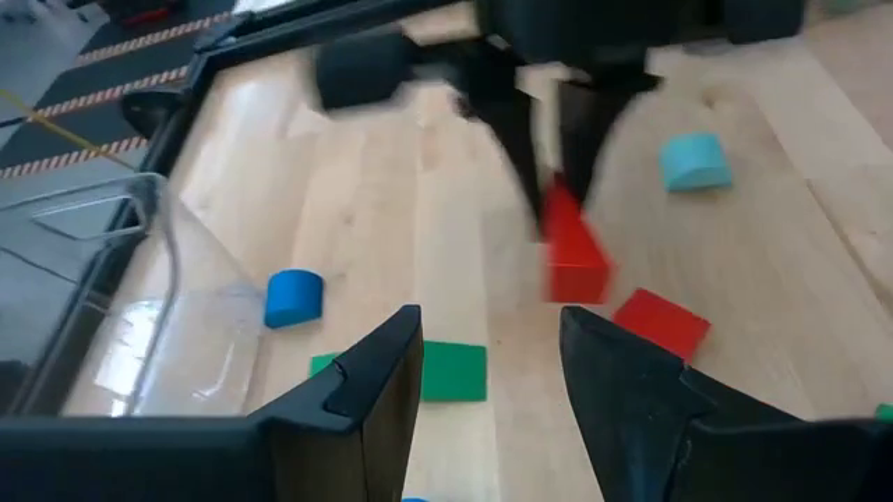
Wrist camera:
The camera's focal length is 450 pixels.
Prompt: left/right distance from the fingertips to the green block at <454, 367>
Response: About 0.8 cm left, I think.

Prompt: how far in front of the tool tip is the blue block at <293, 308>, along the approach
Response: Close to 15.6 cm.

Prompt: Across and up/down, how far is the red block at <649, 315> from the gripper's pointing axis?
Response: The alignment correction needed for the red block at <649, 315> in the gripper frame is 8.5 cm right and 4.6 cm down.

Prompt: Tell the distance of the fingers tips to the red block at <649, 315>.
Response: Around 13.7 cm, I'd say.

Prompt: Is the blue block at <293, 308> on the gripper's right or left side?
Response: Looks like left.

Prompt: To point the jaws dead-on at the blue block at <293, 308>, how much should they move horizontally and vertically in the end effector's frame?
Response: The gripper should go 10.8 cm left and 7.2 cm down.

